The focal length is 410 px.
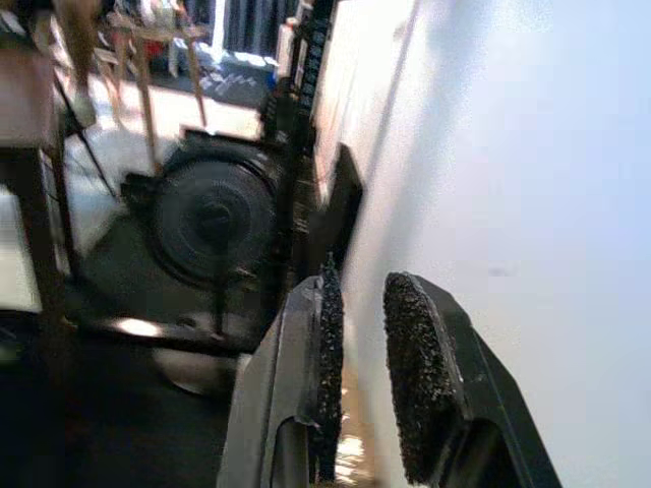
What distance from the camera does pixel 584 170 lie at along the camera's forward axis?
17.34 inches

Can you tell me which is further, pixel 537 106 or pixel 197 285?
pixel 197 285

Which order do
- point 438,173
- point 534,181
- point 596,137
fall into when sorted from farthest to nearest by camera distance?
point 438,173 → point 534,181 → point 596,137

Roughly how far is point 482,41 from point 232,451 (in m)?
0.792

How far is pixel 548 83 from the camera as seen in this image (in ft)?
1.699

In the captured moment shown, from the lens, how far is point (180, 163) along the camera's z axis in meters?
0.953

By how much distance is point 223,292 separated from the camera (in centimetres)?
100.8

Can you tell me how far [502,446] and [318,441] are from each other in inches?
1.09

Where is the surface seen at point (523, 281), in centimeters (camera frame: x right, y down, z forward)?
(24.2, 5.1, 50.8)

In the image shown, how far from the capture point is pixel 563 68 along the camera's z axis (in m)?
0.498

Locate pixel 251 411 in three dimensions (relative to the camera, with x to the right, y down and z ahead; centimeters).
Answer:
(-1.2, 2.7, 6.6)

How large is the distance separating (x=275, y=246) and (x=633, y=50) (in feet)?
2.532

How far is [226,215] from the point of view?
984mm

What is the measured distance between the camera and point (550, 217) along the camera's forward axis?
478 millimetres

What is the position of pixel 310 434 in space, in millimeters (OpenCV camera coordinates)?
(-2, 30, 64)

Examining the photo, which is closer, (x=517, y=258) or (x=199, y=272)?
(x=517, y=258)

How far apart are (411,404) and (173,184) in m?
0.968

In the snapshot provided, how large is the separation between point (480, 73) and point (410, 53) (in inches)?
16.42

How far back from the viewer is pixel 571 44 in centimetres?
49.1

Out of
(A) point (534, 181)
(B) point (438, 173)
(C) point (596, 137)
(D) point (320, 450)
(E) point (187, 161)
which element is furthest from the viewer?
(E) point (187, 161)

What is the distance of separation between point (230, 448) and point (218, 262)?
0.969 metres

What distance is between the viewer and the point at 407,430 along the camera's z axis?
7.9 cm
